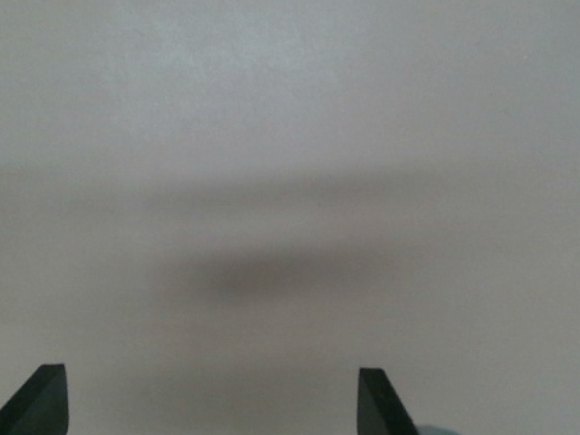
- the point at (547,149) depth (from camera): 20.0 in
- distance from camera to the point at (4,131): 18.3 in
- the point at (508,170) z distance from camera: 20.1 in
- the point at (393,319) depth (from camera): 21.1 in
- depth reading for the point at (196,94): 18.6 in
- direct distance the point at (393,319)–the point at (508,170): 7.5 in
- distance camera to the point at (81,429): 21.2 in
